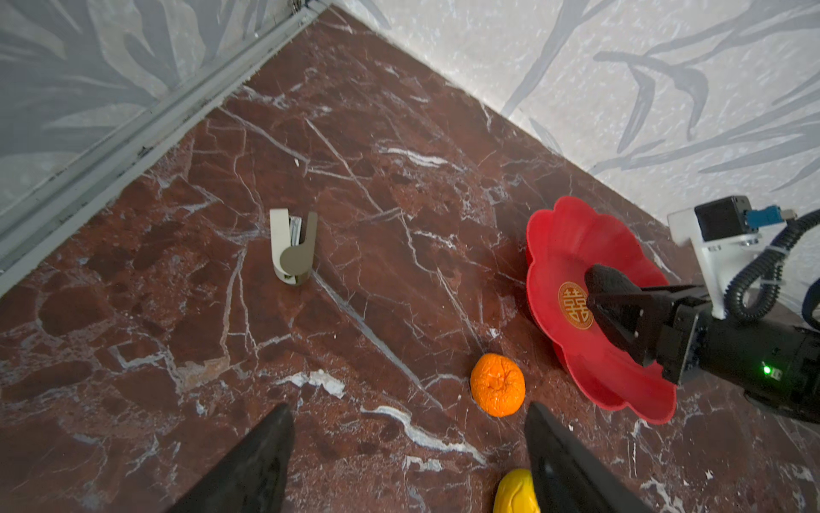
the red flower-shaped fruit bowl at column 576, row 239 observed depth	41.1 centimetres
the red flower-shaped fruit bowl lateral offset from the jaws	Right by 24.5 centimetres
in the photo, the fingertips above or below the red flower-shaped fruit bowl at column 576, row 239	Below
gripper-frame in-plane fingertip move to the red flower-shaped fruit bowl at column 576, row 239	Right by 24.5 centimetres, then down by 7.8 centimetres
